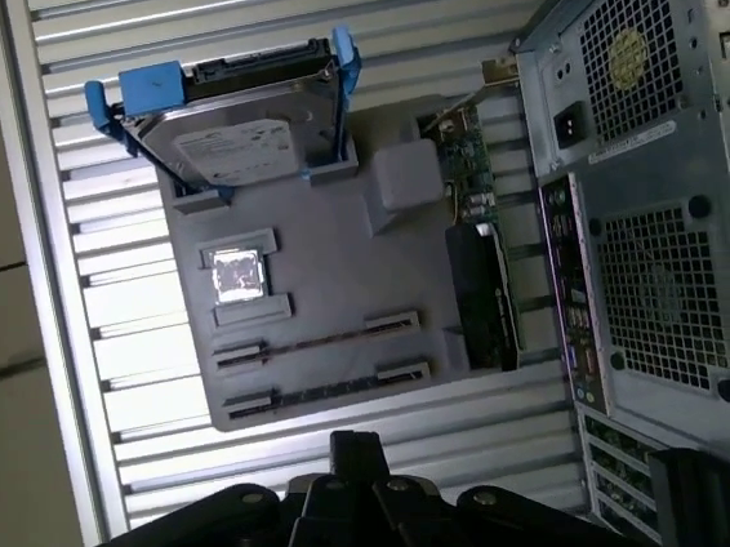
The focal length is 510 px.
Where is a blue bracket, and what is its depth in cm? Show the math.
Position in the image: (148, 85)
Endpoints: (122, 95), (183, 83)
Apparent size = √((183 - 122)² + (95 - 83)²) = 62 px
Actual size ≈ 2.6 cm
Depth = focal length × actual size / apparent size = 510 × 2.6 / 62 = 21.4 cm
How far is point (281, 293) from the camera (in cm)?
36.1
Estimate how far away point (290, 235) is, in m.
0.367
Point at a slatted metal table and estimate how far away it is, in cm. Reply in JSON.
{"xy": [110, 363], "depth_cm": 37.7}
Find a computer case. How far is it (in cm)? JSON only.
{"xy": [640, 129], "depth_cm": 25.1}
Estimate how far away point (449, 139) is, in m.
0.314
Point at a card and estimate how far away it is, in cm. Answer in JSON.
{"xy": [480, 293], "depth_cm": 30.9}
